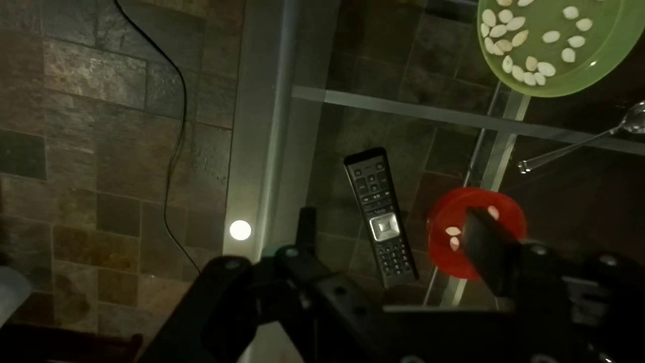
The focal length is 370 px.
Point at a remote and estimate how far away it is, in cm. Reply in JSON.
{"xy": [366, 164], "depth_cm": 43.7}
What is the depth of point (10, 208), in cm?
130.8
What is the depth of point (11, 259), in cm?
138.6
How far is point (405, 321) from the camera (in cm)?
8.6
